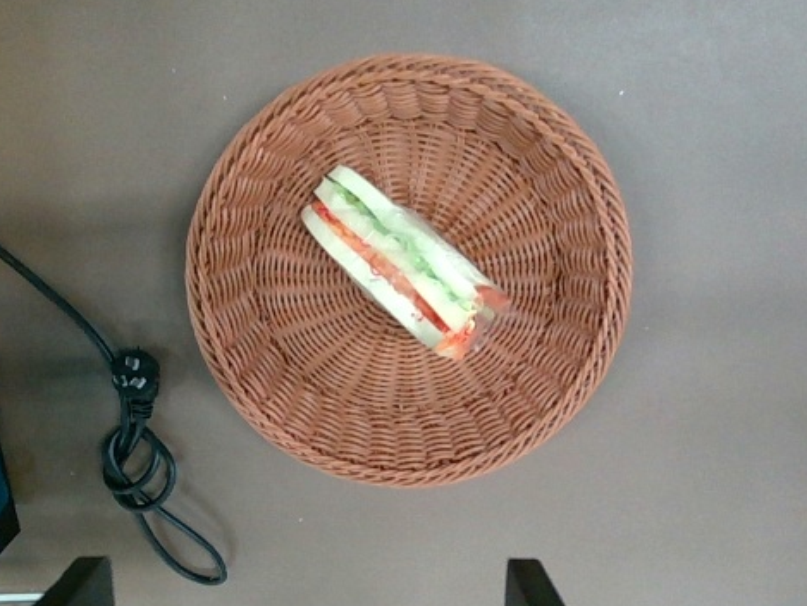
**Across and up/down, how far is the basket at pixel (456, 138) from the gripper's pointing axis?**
7.5 centimeters right, then 14.7 centimeters up.

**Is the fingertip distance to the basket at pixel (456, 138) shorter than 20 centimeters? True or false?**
False.

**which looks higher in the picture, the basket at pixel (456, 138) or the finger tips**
The basket at pixel (456, 138).

